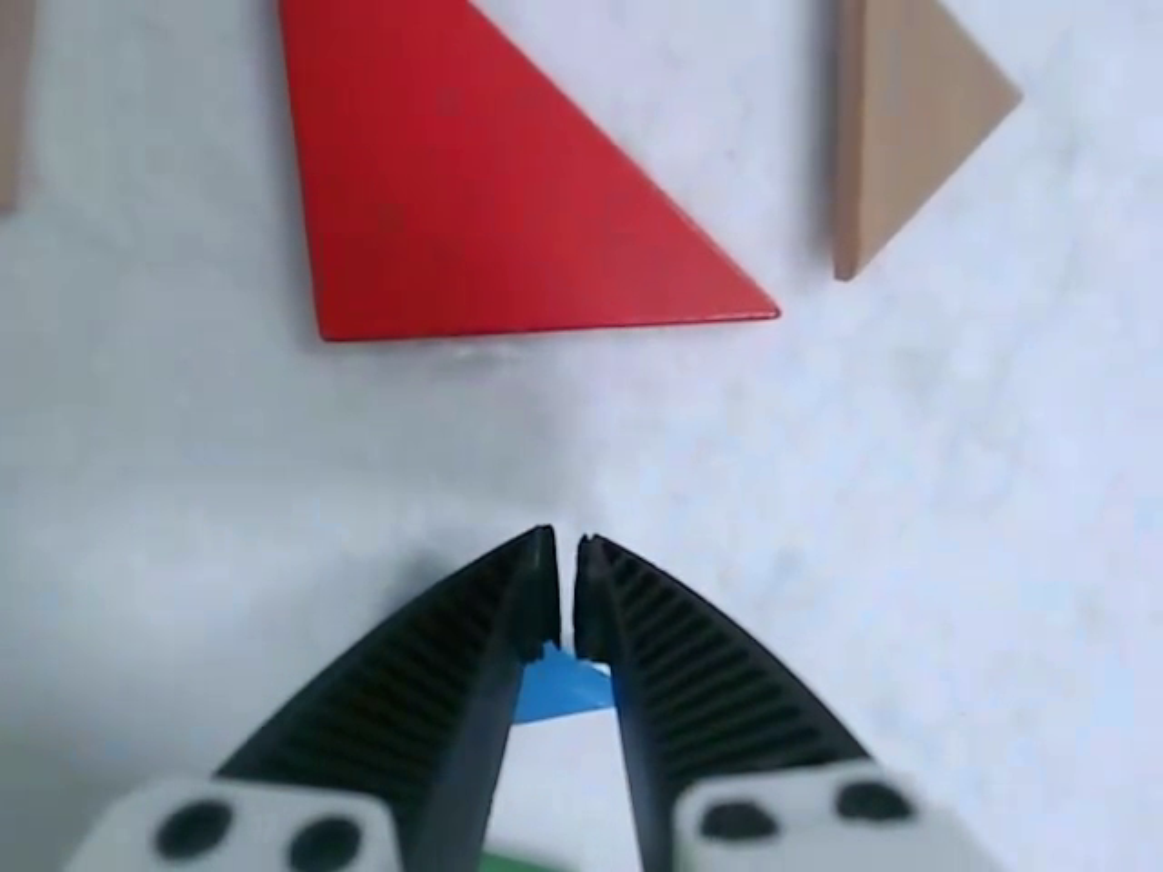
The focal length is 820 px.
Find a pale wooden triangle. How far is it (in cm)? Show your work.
Position in the image: (907, 126)
Opposite edges: (835, 139), (982, 143)
Size in the image = √((982 - 835)² + (143 - 139)²) = 147 px
True size ≈ 2.0 cm
Distance = focal length × true size / size in the image = 820 × 2.0 / 147 = 11.2 cm
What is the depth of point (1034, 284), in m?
0.13
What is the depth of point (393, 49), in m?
0.11
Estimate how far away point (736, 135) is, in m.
0.12
